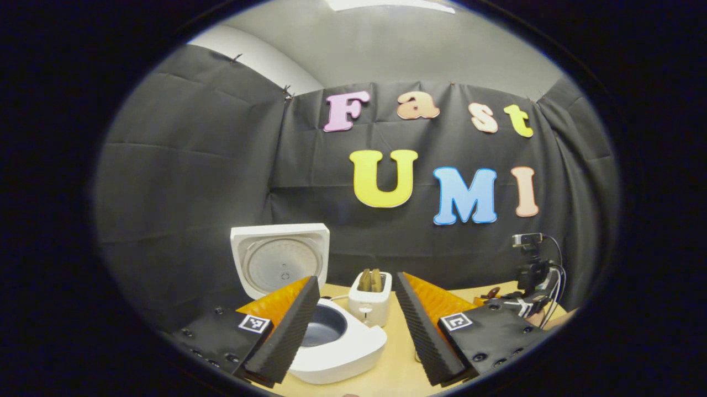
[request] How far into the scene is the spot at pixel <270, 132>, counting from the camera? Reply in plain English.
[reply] 100.5 cm.
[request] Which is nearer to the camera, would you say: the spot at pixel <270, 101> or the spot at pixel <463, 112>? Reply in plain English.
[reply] It's the spot at pixel <463, 112>.
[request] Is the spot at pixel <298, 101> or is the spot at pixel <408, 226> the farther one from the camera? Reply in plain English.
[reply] the spot at pixel <298, 101>
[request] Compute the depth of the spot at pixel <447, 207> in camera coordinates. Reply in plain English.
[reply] Close to 77.9 cm.
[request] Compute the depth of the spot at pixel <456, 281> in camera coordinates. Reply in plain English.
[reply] About 73.9 cm.
